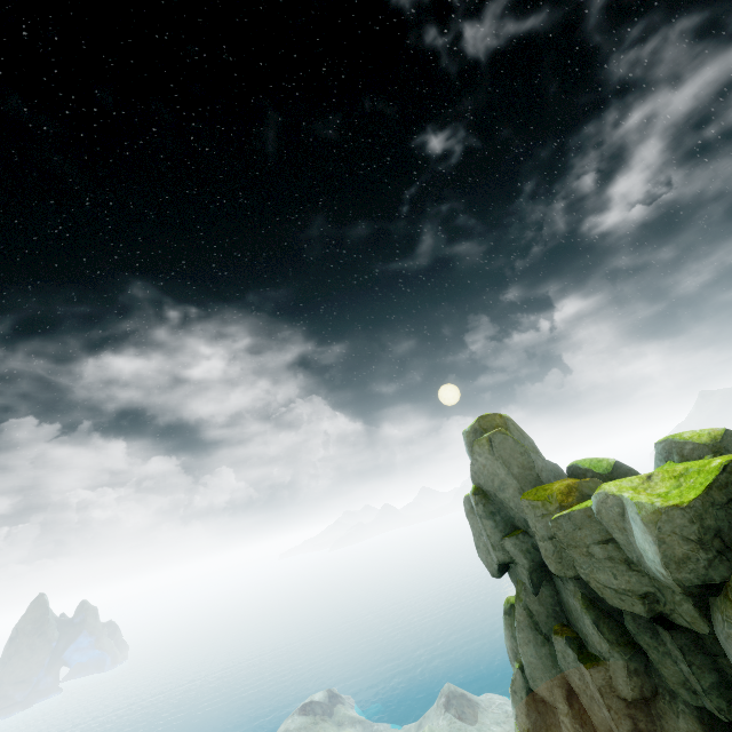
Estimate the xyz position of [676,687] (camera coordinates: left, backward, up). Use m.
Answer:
(-7.95, -9.38, -8.25)

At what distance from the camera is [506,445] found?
14.8m

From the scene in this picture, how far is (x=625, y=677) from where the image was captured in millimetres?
10398

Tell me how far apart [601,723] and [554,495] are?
22.8 ft

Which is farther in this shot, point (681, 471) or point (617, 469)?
point (617, 469)

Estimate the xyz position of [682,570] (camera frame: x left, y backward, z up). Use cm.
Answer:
(-625, -724, -404)

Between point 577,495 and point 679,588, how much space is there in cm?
416

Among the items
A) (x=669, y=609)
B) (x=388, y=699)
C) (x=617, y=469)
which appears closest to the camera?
(x=669, y=609)

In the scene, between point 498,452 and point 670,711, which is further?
point 498,452

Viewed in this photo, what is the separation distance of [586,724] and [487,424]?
33.5 feet

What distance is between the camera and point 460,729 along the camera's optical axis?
4412cm

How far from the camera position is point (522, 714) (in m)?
13.5

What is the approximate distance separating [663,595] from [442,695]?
56.7m

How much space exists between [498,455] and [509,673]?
86633 mm

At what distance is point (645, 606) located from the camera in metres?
9.06

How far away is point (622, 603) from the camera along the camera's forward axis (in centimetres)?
957

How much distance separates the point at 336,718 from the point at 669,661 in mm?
65995

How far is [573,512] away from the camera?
10188 millimetres

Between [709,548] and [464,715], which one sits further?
[464,715]

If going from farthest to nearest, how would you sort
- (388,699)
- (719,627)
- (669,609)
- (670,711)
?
(388,699) → (670,711) → (669,609) → (719,627)

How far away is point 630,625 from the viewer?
10.1 metres

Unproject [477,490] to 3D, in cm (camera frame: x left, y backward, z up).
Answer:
(-466, -1528, -518)

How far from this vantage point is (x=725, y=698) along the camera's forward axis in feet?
27.2
